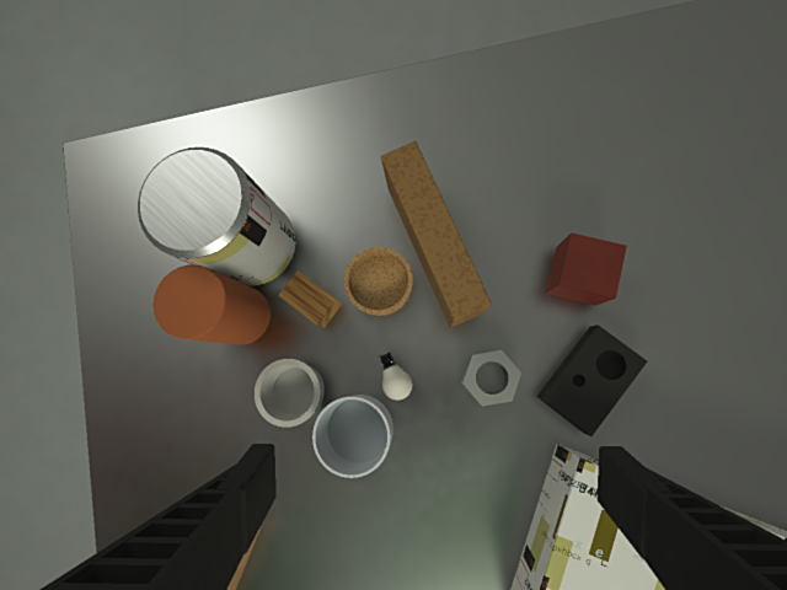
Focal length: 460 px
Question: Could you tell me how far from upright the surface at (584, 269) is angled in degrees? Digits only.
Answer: 90

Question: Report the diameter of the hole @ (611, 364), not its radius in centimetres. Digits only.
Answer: 2.2

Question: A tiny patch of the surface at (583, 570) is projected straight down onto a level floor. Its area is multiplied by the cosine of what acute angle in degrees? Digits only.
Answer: 0

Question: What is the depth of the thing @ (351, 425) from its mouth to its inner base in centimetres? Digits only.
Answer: 3.7

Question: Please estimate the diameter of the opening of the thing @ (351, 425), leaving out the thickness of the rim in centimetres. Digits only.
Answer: 5.2

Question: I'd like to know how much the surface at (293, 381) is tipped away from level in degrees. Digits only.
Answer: 0

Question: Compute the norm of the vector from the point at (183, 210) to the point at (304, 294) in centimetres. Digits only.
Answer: 10.8

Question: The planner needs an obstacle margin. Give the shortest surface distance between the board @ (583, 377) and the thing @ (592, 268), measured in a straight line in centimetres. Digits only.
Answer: 1.8

